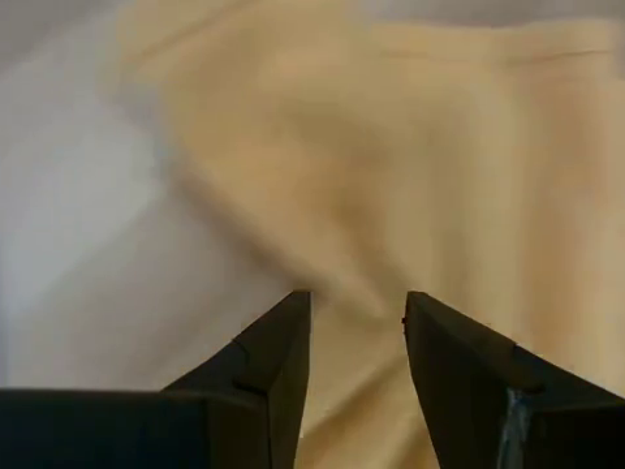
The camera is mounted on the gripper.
### Find the distance between the surface at <343, 387> and the surface at <315, 112>.
Estimated: 4.2 in.

### Tell me how far into the scene the surface at <315, 112> sits, measured from the camera.
6.5 in or so.

### what depth is the surface at <589, 155> at
The camera is 7.9 in from the surface at <589, 155>.

### Please give distance of the surface at <360, 404> from the surface at <589, 155>.
I get 6.2 in.

### How long would a straight line from the surface at <426, 271> to the surface at <499, 319> be?
They're about 1.5 in apart.

### Estimate how far from the lens the surface at <426, 271> is.
6.7 in, roughly.

### What's the depth to the surface at <499, 319>?
Roughly 7.0 in.

### Report the depth value at the surface at <360, 404>.
The depth is 6.2 in.

